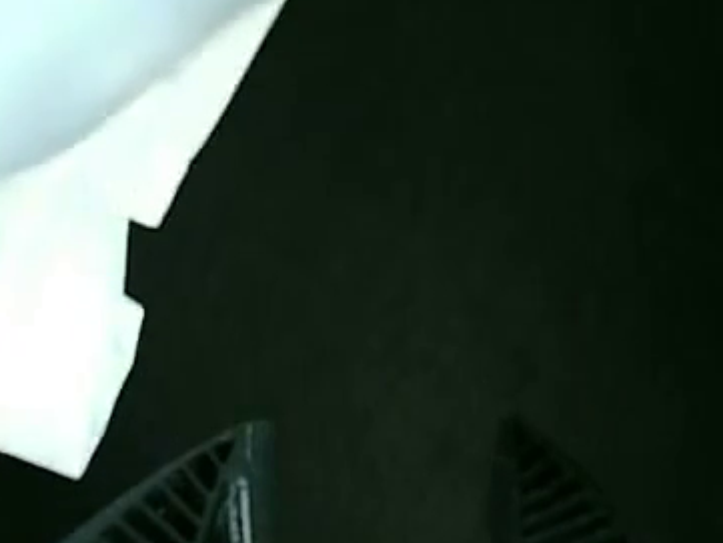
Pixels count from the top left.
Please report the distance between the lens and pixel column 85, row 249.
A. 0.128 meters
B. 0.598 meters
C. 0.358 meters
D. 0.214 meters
D.
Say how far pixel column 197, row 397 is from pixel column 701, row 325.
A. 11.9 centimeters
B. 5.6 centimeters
A.
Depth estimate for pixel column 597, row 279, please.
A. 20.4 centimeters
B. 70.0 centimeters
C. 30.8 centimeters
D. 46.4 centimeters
A.
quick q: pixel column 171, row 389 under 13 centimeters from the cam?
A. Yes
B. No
B.
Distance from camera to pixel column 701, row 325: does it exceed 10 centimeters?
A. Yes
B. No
A.
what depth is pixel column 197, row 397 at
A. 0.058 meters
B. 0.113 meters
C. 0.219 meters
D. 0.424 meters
C.
